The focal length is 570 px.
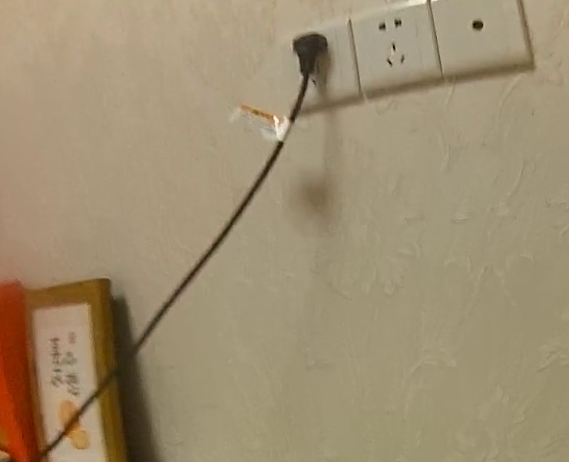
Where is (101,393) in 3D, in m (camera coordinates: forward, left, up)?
(0.778, 0.269, -0.223)

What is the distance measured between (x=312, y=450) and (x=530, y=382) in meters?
0.283

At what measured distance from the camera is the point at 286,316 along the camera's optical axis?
659 millimetres

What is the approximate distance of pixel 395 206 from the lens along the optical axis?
569mm

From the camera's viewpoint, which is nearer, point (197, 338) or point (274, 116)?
point (274, 116)

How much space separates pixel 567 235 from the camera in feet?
1.552

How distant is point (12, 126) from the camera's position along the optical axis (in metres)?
0.983

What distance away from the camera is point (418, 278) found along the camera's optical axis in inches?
22.10

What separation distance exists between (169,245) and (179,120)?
16.6 centimetres

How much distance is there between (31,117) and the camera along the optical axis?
939 millimetres

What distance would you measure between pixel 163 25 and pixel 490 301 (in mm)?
544

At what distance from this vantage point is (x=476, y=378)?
533 mm

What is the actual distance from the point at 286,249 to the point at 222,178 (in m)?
0.123

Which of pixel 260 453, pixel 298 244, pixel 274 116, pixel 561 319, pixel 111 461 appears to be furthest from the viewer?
pixel 111 461

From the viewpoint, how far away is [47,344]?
2.927 ft

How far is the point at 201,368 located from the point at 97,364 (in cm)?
17.0

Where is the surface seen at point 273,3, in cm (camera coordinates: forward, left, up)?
(63.4, 1.8, 26.6)

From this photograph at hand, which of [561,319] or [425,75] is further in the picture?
[425,75]

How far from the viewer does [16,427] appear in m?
0.904

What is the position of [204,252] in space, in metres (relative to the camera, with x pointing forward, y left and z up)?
(0.724, 0.101, -0.025)

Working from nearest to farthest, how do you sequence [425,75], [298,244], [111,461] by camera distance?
[425,75] < [298,244] < [111,461]

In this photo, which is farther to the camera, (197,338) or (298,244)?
(197,338)

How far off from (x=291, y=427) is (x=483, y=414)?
0.803ft
